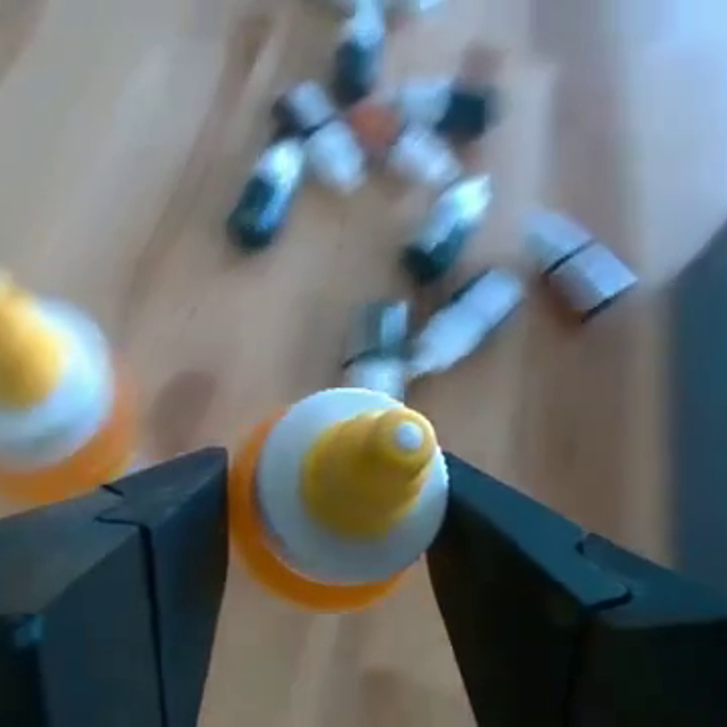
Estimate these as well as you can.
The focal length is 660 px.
Question: How long is a straight line from the fingertips to the white shoulder at (303, 522)? Give it in inches.
Answer: 0.9 inches away.

